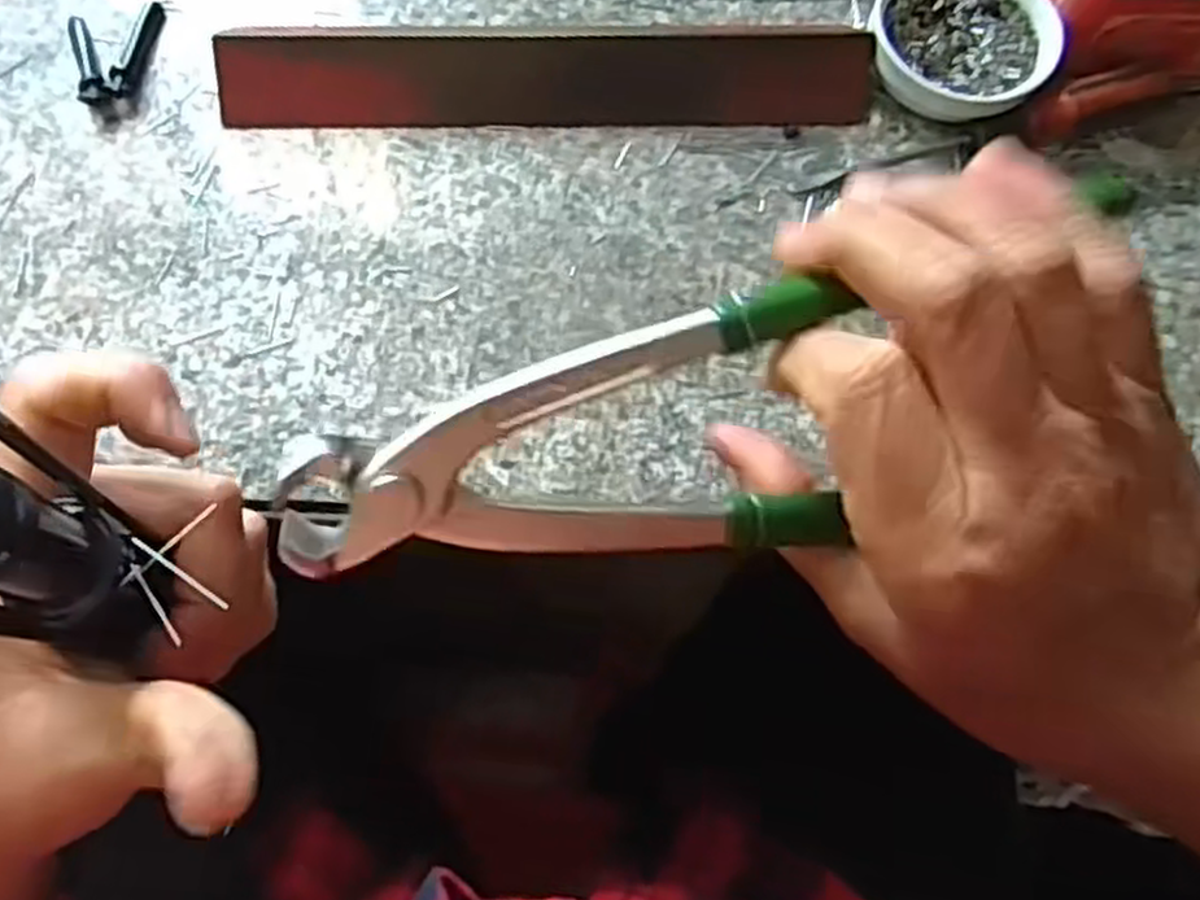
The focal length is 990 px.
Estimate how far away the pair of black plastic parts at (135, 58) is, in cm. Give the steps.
Endpoints: (162, 2), (79, 101)
Actual size ≈ 5.3 cm
Size in pixels = √((162 − 79)² + (101 − 2)²) = 129 px
Depth = focal length × actual size ÷ size in pixels = 990 × 5.3 ÷ 129 = 40.7 cm
